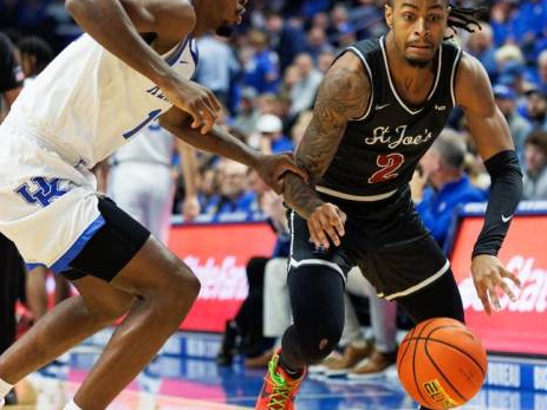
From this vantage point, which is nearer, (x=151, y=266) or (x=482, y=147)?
(x=151, y=266)

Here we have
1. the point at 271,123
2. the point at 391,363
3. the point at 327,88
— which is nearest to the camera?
the point at 327,88

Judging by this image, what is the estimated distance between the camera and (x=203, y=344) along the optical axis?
11.1 m

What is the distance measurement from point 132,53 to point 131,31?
8 centimetres

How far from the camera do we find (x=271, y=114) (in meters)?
14.9

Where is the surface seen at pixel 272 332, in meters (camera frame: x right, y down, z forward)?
(-0.01, 0.99, 9.70)

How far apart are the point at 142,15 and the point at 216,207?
8476 millimetres

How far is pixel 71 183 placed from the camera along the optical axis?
14.7 feet

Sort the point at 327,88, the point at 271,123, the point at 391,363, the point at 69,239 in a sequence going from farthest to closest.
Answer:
the point at 271,123 > the point at 391,363 > the point at 327,88 > the point at 69,239

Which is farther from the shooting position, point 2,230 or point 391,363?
point 391,363

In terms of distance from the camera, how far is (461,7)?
5.49 meters

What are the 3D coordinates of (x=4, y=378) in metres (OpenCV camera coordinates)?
(-1.00, 0.64, 4.64)

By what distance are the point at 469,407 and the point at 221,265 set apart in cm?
428

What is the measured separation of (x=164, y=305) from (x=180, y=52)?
3.03 ft

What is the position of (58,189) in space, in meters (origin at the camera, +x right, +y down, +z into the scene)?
(-0.76, -0.05, 4.43)

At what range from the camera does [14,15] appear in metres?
22.8

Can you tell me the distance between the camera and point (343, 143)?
5354 millimetres

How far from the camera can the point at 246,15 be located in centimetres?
2350

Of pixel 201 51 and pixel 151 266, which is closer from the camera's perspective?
pixel 151 266

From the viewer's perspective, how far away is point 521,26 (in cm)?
1537

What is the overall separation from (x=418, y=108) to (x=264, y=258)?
17.1ft

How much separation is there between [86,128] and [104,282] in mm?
566

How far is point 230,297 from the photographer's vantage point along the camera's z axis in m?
11.0
